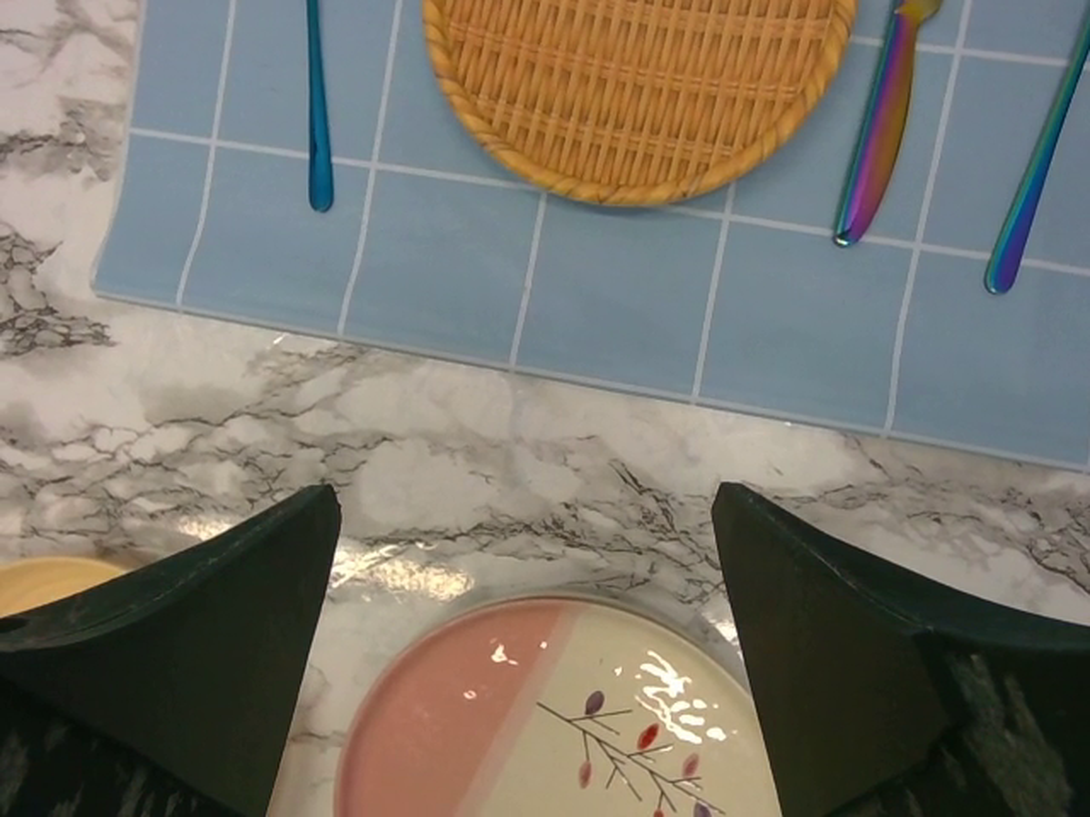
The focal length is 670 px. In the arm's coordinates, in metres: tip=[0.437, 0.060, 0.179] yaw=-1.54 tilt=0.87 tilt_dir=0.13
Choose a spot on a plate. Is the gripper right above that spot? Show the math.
Plate: at (542, 705)
Going straight down, the gripper lands at: (578, 451)
Error right in the image: about -0.017 m
Error up in the image: about -0.114 m
Image right, in the arm's axes = (cos(yaw), sin(yaw)) = (cos(-1.54), sin(-1.54)) = (0.031, -1.000)
Image up, in the arm's axes = (-sin(yaw), cos(yaw)) = (1.000, 0.031)
Move = error right * image right + error up * image up = -0.017 * (0.031, -1.000) + (-0.114) * (1.000, 0.031) = (-0.115, 0.013) m
Target = tip + move = (0.437, 0.060) + (-0.115, 0.013) = (0.322, 0.073) m
Distance to move = sqrt((-0.115)^2 + 0.013^2) = 0.116 m
Lined up (within 0.02 m)? 0.116 >= 0.02, so no
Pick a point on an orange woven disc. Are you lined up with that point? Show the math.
Orange woven disc: at (610, 101)
Going straight down, the gripper lands at: (578, 451)
Error right in the image: about 0.017 m
Error up in the image: about 0.153 m
Image right, in the arm's axes = (cos(yaw), sin(yaw)) = (cos(-1.54), sin(-1.54)) = (0.031, -1.000)
Image up, in the arm's axes = (-sin(yaw), cos(yaw)) = (1.000, 0.031)
Move = error right * image right + error up * image up = 0.017 * (0.031, -1.000) + 0.153 * (1.000, 0.031) = (0.154, -0.012) m
Target = tip + move = (0.437, 0.060) + (0.154, -0.012) = (0.591, 0.048) m
Distance to move = sqrt(0.154^2 + (-0.012)^2) = 0.154 m
Lined up (within 0.02 m)? 0.154 >= 0.02, so no
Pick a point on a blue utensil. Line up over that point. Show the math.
Blue utensil: at (319, 118)
Going straight down, the gripper lands at: (578, 451)
Error right in the image: about -0.120 m
Error up in the image: about 0.158 m
Image right, in the arm's axes = (cos(yaw), sin(yaw)) = (cos(-1.54), sin(-1.54)) = (0.031, -1.000)
Image up, in the arm's axes = (-sin(yaw), cos(yaw)) = (1.000, 0.031)
Move = error right * image right + error up * image up = -0.120 * (0.031, -1.000) + 0.158 * (1.000, 0.031) = (0.154, 0.125) m
Target = tip + move = (0.437, 0.060) + (0.154, 0.125) = (0.591, 0.185) m
Distance to move = sqrt(0.154^2 + 0.125^2) = 0.198 m
Lined up before moving (within 0.02 m)? 0.198 >= 0.02, so no
